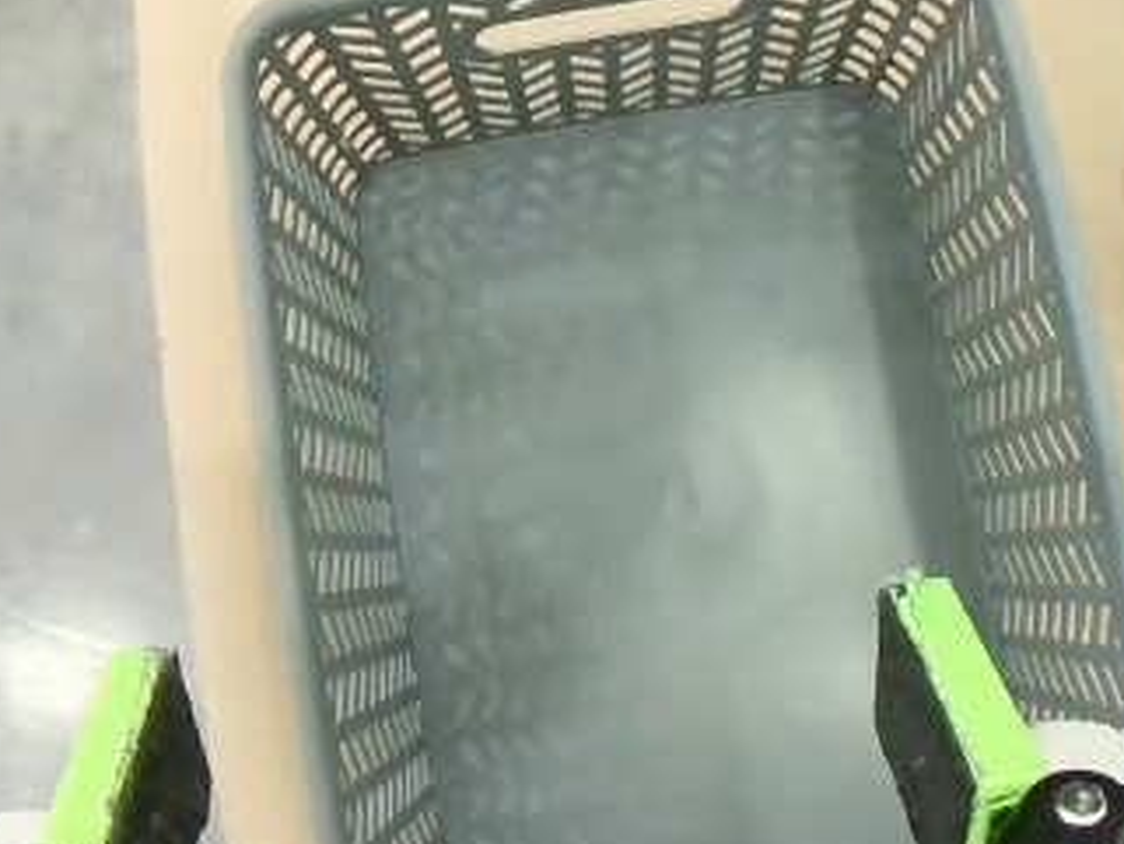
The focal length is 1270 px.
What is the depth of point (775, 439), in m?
0.43
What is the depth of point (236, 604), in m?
0.44
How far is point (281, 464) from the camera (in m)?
0.32
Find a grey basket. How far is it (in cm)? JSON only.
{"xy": [674, 330], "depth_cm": 44.5}
